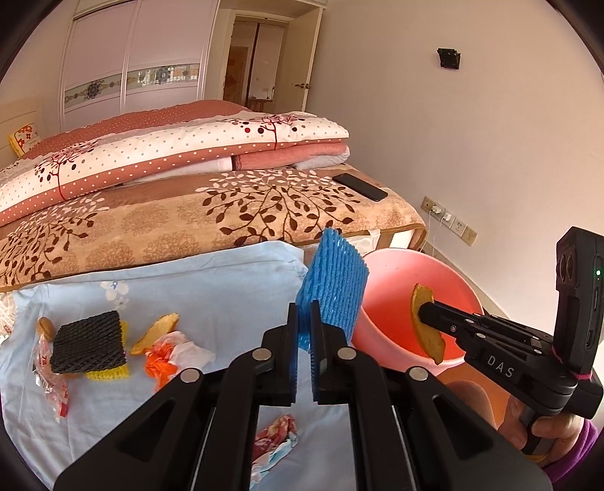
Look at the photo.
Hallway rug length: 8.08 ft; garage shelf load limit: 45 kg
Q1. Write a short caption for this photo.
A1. Grippers sorting scraps in a bedroom

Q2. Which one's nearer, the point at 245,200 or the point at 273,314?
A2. point at 273,314

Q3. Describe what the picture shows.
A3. In a bedroom, one black gripper holds a piece of blue foam netting and another, held by a person, has a yellowish-brown piece over a pink bucket, with wrappers and scraps on a light blue cloth beside a bed.

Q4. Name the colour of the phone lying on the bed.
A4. Black

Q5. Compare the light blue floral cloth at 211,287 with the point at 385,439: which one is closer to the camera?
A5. point at 385,439

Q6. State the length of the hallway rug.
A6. 8.08 ft

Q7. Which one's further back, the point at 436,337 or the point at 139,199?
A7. point at 139,199

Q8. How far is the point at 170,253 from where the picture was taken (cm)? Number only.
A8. 34.7

